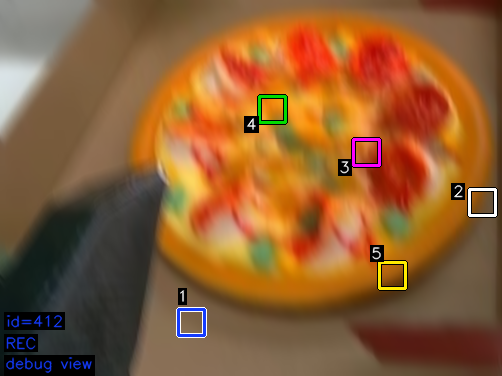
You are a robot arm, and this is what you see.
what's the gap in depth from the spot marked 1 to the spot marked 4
Roughly 1.5 inches.
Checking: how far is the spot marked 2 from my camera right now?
Roughly 10.3 inches.
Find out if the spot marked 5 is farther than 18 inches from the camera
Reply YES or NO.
NO.
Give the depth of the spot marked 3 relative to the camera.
Roughly 10.4 inches.
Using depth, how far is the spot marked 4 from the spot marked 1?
Roughly 4.2 inches.
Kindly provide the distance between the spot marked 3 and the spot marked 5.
Roughly 2.4 inches.
